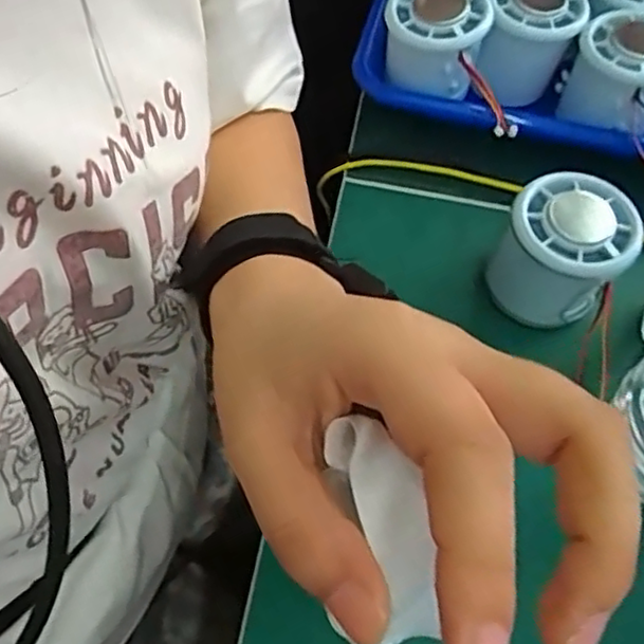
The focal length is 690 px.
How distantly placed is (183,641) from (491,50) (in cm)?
40.2

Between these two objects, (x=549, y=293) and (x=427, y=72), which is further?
(x=427, y=72)

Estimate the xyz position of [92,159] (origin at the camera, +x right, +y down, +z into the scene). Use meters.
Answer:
(-0.072, -0.051, 0.208)

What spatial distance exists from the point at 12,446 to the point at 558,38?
0.358 m

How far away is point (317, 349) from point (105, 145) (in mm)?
101

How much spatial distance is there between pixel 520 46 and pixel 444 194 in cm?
9.3

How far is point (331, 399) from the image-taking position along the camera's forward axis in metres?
0.176

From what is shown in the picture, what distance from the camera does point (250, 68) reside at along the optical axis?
1.072 feet

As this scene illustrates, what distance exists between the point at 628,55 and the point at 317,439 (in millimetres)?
297

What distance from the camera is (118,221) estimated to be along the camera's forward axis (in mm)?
224

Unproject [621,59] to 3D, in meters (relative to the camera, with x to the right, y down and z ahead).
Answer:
(0.152, -0.135, 0.373)

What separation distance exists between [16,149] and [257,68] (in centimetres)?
17.3

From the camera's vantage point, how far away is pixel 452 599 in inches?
5.10

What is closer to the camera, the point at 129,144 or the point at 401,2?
the point at 129,144

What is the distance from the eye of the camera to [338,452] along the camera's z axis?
179mm

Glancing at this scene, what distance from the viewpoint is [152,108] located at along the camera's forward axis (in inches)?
9.22

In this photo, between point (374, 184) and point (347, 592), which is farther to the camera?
point (374, 184)

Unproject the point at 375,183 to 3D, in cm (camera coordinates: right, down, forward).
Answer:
(3.0, -8.0, 40.4)

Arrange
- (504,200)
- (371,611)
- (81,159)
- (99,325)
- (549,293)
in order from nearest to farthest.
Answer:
(371,611) → (81,159) → (99,325) → (549,293) → (504,200)

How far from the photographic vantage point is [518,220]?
33.0cm

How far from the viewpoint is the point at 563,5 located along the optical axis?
1.299 ft

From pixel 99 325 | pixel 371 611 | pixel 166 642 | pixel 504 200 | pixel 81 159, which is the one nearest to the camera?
pixel 371 611

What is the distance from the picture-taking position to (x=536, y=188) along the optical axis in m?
0.338
